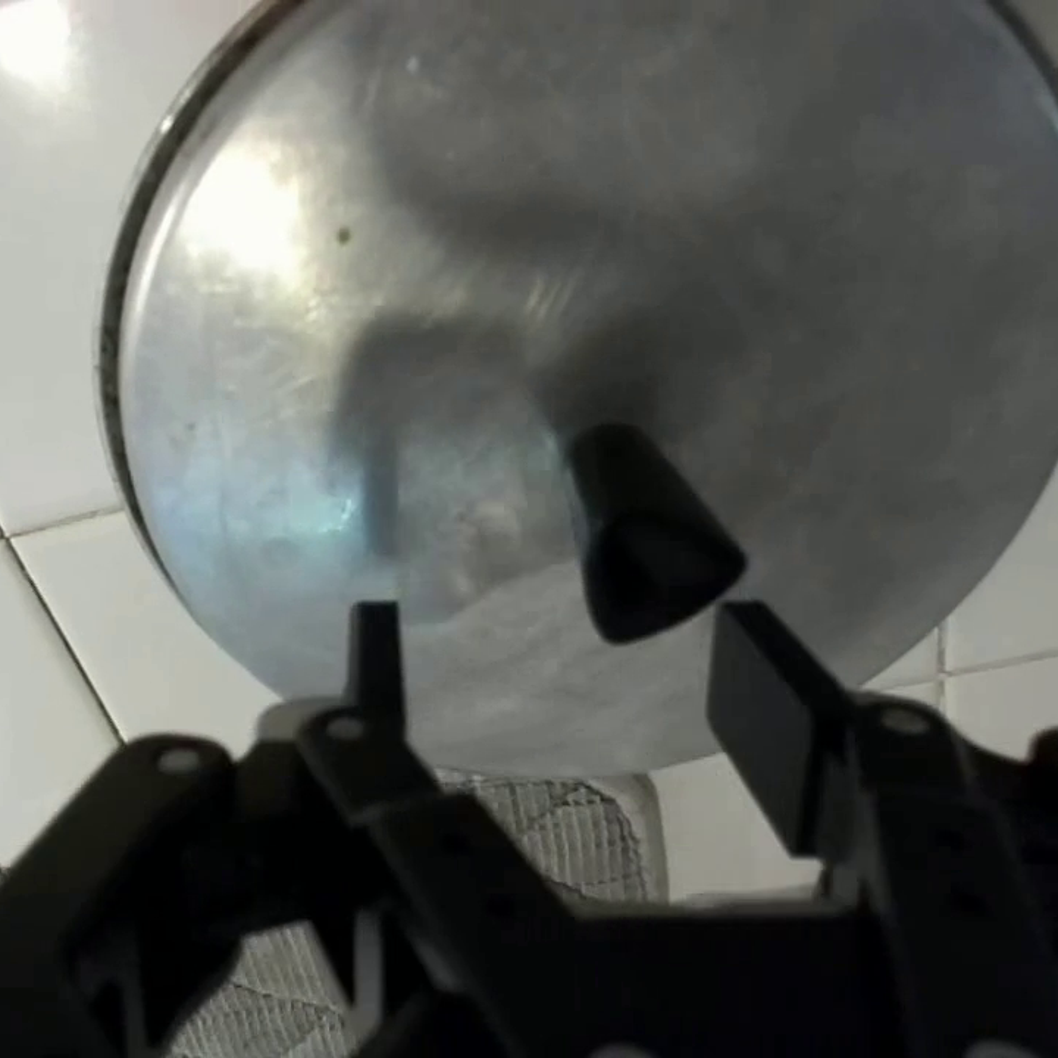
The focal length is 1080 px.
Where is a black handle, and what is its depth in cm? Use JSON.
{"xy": [660, 556], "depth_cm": 14.5}
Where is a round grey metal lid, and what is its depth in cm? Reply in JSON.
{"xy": [522, 222], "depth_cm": 14.7}
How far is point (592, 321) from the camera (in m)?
0.155
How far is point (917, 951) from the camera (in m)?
0.080
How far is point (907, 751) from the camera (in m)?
0.118
